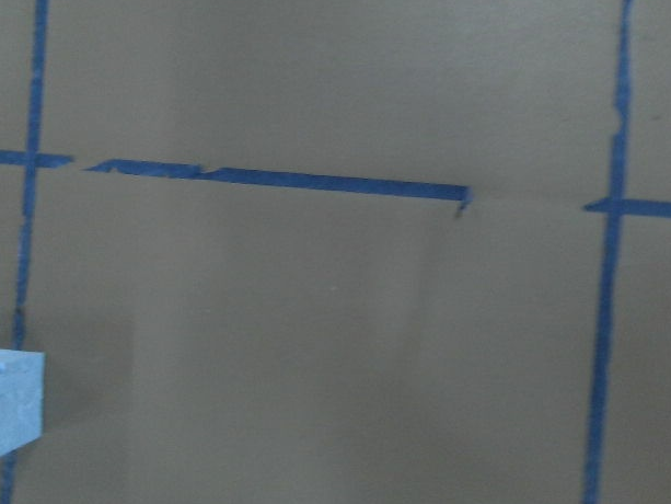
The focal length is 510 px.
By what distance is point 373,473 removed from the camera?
1.104ft

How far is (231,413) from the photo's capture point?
0.35 m

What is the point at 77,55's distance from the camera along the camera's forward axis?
358mm

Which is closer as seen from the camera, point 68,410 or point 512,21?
point 512,21

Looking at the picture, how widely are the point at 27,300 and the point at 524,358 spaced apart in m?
0.35

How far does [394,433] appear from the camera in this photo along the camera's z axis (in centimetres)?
33.5

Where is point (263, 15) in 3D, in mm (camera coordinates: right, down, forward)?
(-49, -161, 345)

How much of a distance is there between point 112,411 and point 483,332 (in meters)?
0.26

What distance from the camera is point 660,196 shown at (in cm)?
32.0

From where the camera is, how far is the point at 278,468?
34.3 centimetres

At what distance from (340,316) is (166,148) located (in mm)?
167

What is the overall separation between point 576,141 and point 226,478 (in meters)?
0.32

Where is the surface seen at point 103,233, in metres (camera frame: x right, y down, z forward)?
(-0.163, -0.013, 0.355)

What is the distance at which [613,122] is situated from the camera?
323mm

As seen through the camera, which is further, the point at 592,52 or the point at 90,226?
the point at 90,226

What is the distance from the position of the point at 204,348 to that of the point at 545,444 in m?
0.23

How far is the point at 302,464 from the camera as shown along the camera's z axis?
1.119 ft

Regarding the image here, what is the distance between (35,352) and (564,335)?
362 millimetres

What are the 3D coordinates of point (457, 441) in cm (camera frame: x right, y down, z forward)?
(7.9, 12.4, 33.2)

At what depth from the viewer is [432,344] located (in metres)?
0.33

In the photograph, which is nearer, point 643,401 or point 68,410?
point 643,401
